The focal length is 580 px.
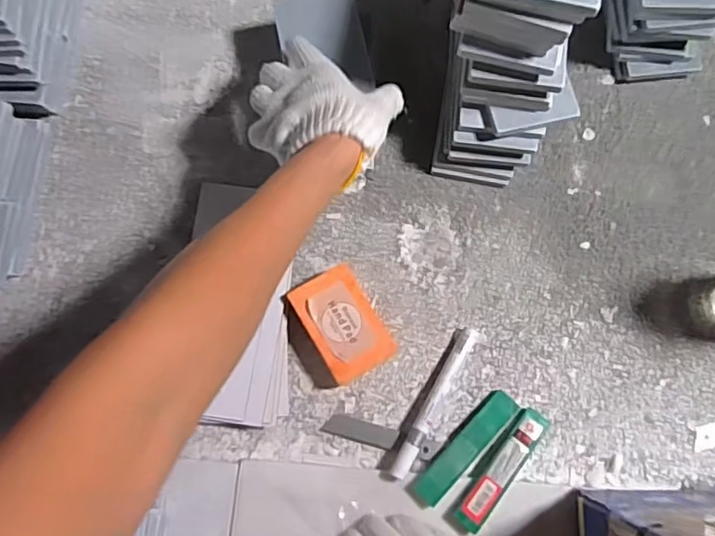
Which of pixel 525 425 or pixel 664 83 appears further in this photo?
pixel 664 83

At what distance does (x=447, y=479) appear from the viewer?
1.602ft

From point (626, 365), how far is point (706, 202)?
0.187m

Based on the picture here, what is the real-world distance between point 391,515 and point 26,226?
0.418 m

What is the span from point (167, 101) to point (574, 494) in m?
0.530

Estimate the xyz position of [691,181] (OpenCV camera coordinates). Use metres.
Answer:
(0.337, -0.087, 0.569)

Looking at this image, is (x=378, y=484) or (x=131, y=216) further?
(x=131, y=216)

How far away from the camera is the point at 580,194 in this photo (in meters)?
0.564

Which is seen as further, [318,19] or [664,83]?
[664,83]

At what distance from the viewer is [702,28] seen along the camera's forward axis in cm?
51.5

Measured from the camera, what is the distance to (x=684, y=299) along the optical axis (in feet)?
1.772

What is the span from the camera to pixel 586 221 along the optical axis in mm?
556

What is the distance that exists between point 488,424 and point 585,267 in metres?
0.182

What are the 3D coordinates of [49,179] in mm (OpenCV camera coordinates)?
(-296, -85, 566)

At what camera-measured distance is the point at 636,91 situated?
0.582 m

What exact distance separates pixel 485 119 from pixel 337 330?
0.734ft

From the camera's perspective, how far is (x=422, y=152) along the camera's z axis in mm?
565

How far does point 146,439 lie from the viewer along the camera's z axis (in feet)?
0.788

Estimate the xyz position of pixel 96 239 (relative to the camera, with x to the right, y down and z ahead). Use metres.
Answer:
(-0.247, -0.027, 0.554)

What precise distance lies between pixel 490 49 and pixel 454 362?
26.2 centimetres

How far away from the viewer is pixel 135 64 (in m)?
0.596
